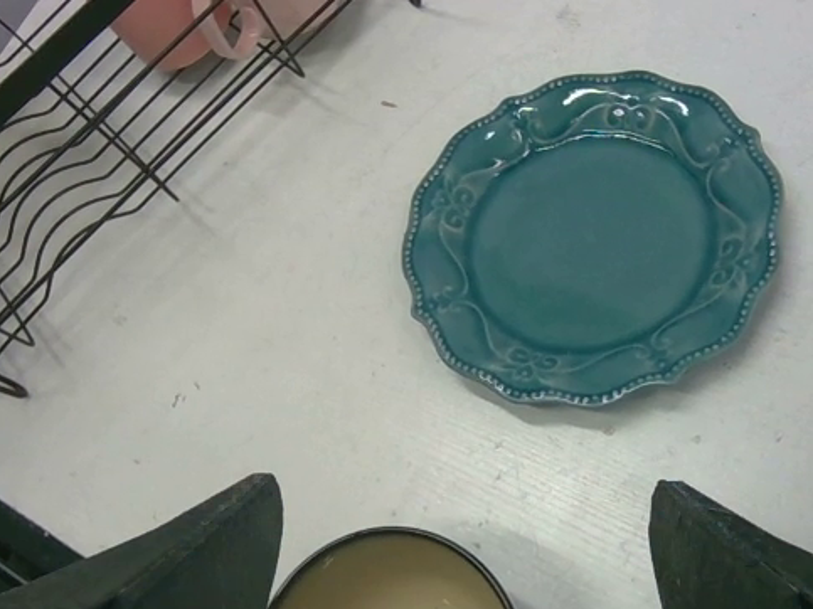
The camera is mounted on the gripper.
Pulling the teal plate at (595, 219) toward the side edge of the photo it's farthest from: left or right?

left

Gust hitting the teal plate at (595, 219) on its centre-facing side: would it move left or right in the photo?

right

